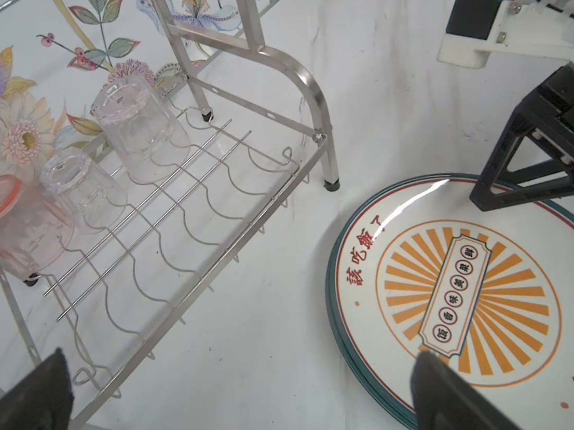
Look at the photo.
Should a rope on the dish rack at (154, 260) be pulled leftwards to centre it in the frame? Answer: no
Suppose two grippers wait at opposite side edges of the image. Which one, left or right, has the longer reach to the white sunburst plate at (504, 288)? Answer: left
